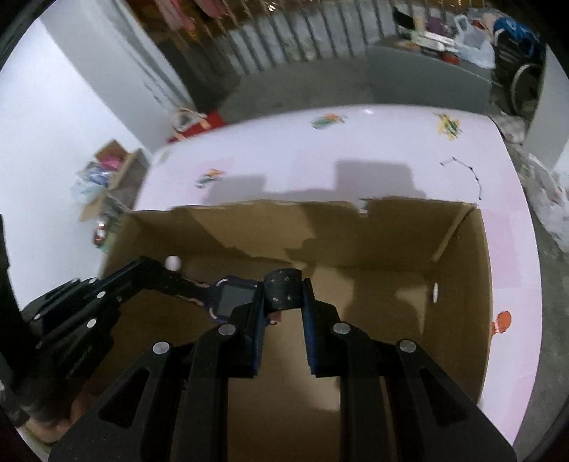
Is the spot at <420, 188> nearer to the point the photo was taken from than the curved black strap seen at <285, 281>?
no
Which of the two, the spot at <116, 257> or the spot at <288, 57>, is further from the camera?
the spot at <288, 57>
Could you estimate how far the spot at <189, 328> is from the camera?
0.232 m
